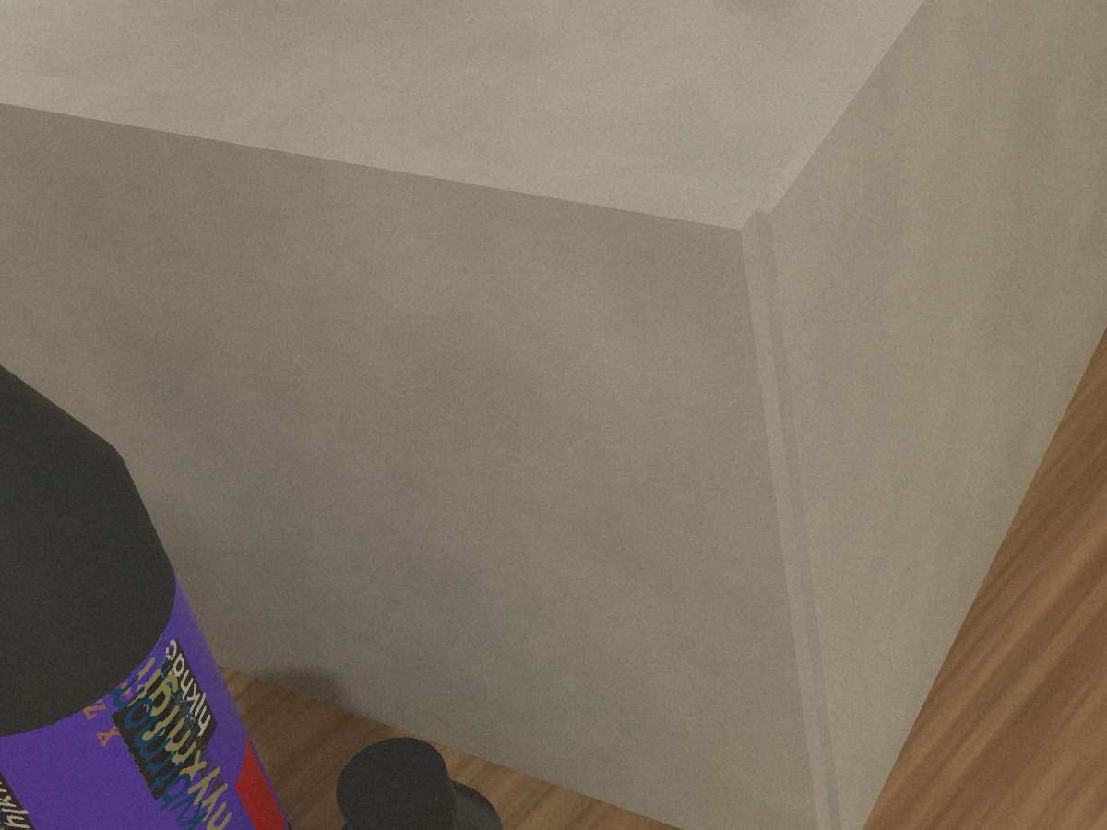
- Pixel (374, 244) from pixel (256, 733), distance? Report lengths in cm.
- around 24 centimeters
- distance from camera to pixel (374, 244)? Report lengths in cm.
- around 44 centimeters
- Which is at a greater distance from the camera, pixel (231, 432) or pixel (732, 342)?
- pixel (231, 432)
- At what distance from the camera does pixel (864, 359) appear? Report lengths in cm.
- around 46 centimeters
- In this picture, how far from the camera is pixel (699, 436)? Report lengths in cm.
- around 43 centimeters
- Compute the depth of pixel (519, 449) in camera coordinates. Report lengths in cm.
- around 47 centimeters
